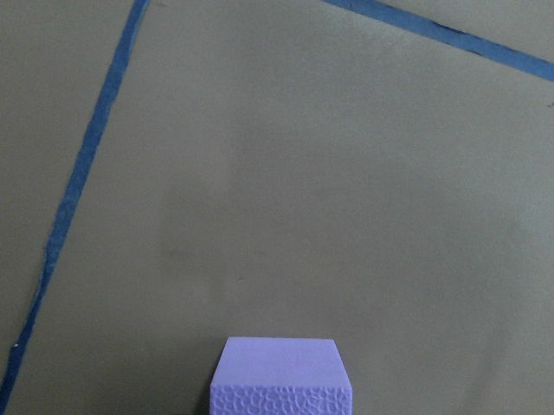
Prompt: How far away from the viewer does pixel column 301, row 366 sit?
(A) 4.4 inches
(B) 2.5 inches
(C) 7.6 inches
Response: (C) 7.6 inches

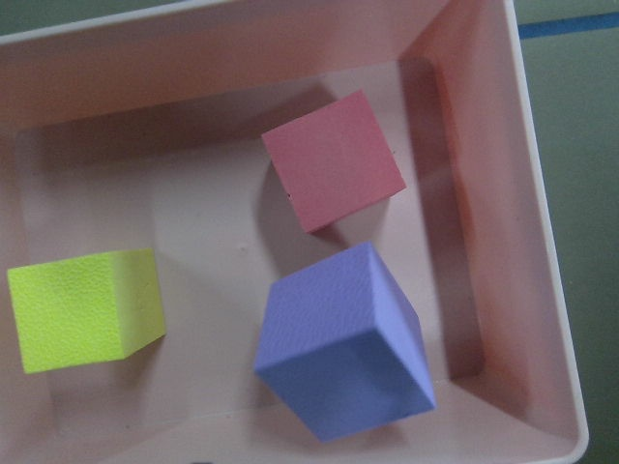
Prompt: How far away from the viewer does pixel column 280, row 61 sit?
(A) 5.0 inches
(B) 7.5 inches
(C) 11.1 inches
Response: (C) 11.1 inches

